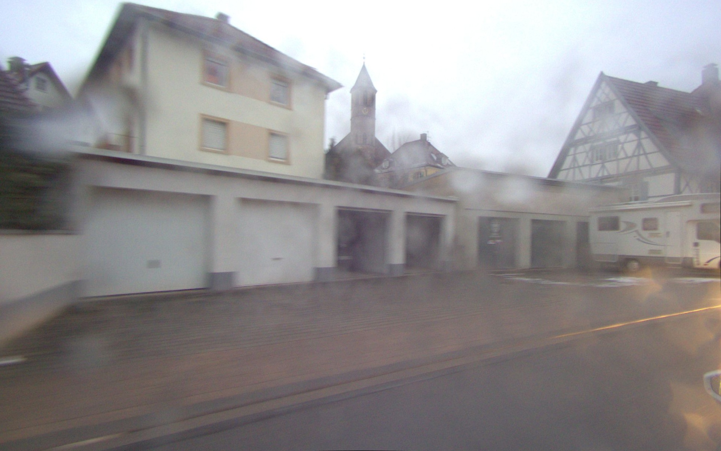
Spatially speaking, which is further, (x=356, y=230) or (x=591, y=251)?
(x=591, y=251)

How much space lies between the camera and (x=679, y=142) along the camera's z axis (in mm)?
20493

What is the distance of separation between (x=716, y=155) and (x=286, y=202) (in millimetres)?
25043

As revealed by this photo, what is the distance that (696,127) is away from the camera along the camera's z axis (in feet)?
66.8

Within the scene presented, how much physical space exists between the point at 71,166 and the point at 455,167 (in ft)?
39.3

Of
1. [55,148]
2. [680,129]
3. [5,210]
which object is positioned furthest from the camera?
[680,129]

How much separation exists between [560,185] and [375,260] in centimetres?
1022

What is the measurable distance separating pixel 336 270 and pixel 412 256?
5139 mm

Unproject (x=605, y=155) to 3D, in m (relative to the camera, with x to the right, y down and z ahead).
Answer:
(14.81, -4.29, 22.63)

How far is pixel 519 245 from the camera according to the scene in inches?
642

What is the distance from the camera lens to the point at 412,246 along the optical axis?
16.4 meters

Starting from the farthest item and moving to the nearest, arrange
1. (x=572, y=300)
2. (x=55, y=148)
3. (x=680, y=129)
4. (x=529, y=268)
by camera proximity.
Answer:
(x=680, y=129) > (x=529, y=268) > (x=572, y=300) > (x=55, y=148)

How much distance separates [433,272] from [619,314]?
253 inches

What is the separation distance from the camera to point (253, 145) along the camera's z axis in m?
18.3

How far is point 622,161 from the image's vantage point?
21.5 metres

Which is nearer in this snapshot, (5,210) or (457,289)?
(5,210)

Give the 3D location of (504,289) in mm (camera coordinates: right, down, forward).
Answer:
(3523, 1466, 9198)

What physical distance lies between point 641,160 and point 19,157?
25171 mm

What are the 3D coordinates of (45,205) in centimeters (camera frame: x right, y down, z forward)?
(-459, -32, 534)

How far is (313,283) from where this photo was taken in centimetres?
990

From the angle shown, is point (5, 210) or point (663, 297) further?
point (663, 297)

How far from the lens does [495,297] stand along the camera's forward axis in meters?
7.93

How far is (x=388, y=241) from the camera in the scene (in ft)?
40.5
